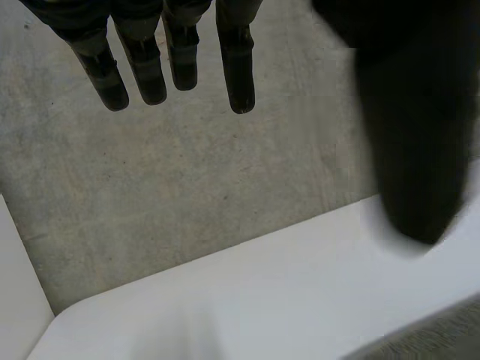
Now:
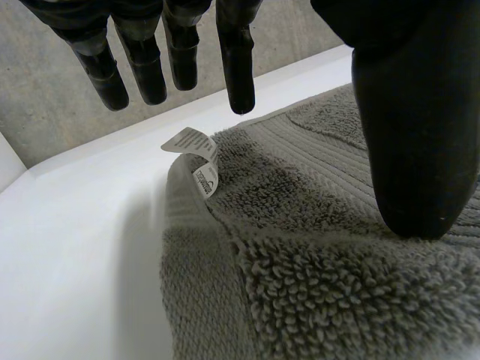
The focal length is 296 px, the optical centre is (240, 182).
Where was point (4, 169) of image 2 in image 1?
[33, 323]
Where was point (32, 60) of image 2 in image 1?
[83, 211]
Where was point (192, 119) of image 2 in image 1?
[228, 286]
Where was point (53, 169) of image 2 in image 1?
[83, 329]
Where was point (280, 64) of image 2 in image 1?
[309, 215]
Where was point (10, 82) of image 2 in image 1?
[59, 230]
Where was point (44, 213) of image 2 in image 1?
out of view
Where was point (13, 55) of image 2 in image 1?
[67, 208]
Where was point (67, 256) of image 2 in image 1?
out of view
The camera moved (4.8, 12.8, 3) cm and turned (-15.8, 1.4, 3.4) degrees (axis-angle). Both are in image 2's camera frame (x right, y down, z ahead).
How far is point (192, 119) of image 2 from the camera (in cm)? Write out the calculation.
In image 1: (228, 286)
Lens distortion: small
Without the rotation = (228, 286) rotated by (15.8, -1.4, -3.4) degrees = (225, 201)
Parallax in y = 201 - 119 = 82 px
Pixels from centre = 201 - 182 = 19 px
Depth = (focal length * move down - pixels from centre * move ahead) / parallax = (296 * 12.8 - 19 * 3) / 82 = (3788.8 - 57) / 82 = 3731.8 / 82 = 45.5 cm
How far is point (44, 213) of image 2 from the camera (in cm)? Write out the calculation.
In image 1: out of view, so can't triangulate
Depth by eye ~ 29.1 cm
